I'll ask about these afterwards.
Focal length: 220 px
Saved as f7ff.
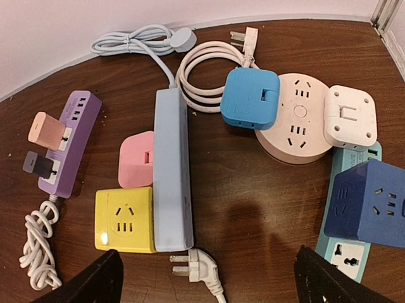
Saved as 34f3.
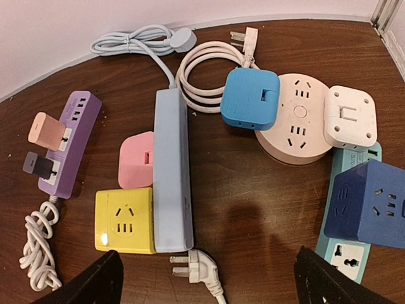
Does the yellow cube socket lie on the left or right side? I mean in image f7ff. Left
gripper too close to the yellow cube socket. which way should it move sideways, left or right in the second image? Right
